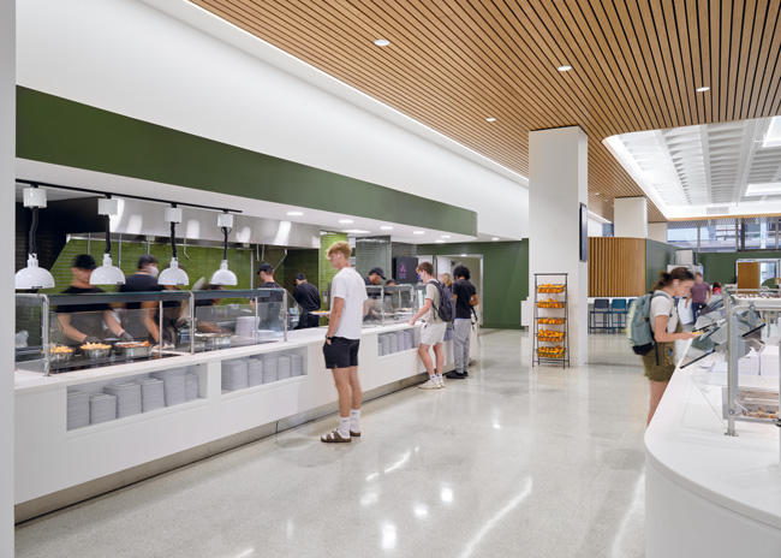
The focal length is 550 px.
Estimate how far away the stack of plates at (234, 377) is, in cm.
446.1
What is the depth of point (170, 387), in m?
3.988
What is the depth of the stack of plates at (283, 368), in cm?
498.0
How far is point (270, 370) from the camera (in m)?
4.820
